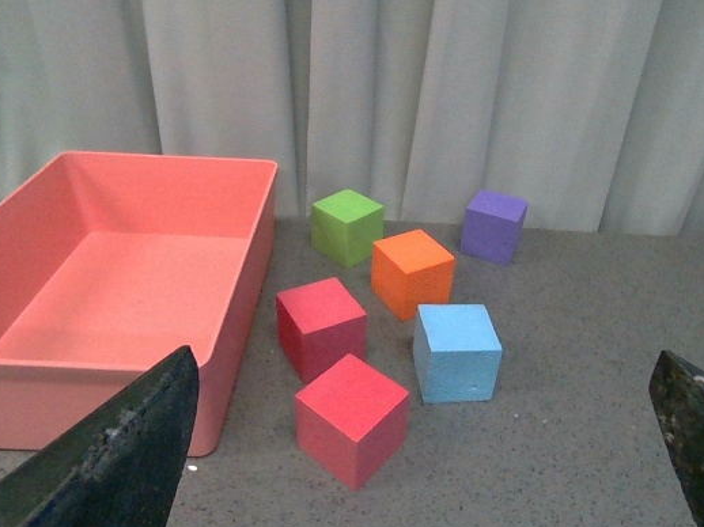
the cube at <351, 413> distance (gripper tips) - 11.2 in
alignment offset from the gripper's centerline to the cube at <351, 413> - left 0.9 in, down 8.1 in
